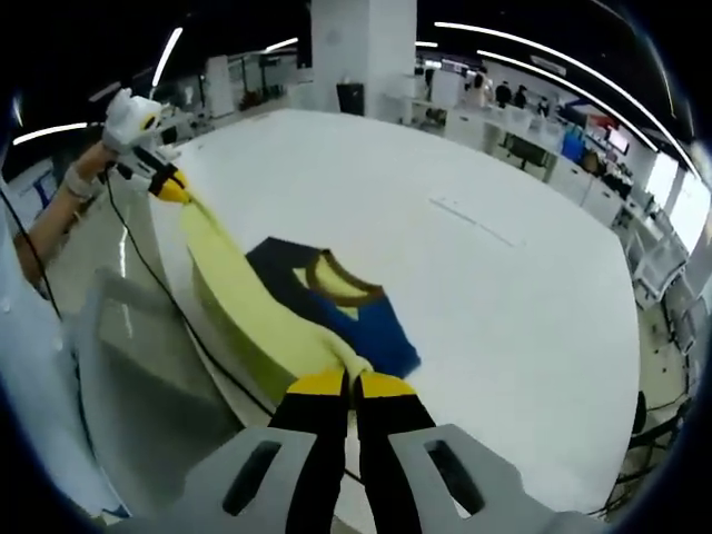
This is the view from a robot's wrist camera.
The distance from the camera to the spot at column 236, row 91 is 4029 mm.
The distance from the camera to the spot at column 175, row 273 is 380 mm.
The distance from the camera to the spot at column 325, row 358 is 127 mm.
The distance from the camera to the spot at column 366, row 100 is 2315 mm.
